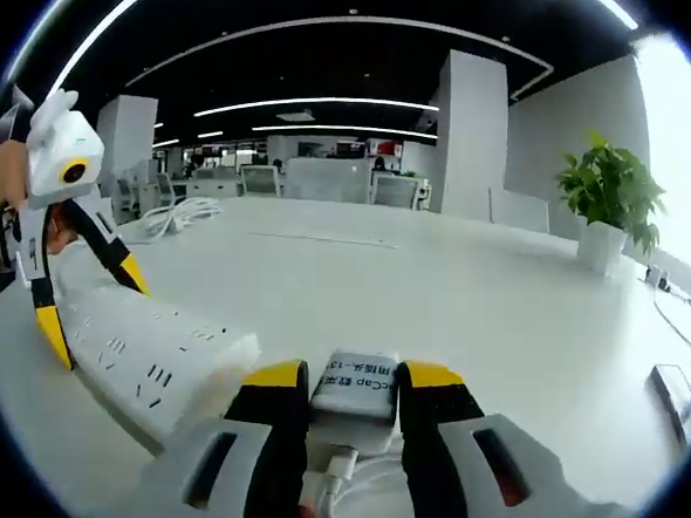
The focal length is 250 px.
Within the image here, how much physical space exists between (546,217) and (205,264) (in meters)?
1.517

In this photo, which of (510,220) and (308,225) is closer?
(308,225)

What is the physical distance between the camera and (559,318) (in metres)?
0.205

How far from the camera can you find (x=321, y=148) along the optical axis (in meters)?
4.979

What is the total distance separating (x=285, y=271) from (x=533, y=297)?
328 millimetres

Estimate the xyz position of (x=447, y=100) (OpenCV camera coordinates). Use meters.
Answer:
(1.104, -1.735, 2.126)

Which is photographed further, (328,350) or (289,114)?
(289,114)

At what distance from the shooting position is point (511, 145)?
9.355ft

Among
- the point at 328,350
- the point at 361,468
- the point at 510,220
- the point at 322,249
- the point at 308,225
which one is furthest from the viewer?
the point at 510,220

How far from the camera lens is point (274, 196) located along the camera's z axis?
2428mm

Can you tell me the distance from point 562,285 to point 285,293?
1.422 ft

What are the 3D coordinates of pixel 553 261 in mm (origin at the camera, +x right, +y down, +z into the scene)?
(487, 8, 430)

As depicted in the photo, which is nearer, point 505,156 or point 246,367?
point 246,367

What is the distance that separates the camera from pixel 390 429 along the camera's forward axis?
8.1 cm

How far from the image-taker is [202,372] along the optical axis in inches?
3.77

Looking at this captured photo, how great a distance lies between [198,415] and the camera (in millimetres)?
78

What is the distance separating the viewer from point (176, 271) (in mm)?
263

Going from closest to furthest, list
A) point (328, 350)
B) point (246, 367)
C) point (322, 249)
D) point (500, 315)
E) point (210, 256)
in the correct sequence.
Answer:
1. point (246, 367)
2. point (328, 350)
3. point (500, 315)
4. point (210, 256)
5. point (322, 249)

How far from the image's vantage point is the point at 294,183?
1.283 metres

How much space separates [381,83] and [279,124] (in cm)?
243.4

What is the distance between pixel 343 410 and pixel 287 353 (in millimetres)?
88

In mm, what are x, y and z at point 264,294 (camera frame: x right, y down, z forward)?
(-81, 35, 236)

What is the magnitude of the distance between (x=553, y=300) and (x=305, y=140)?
550.6cm
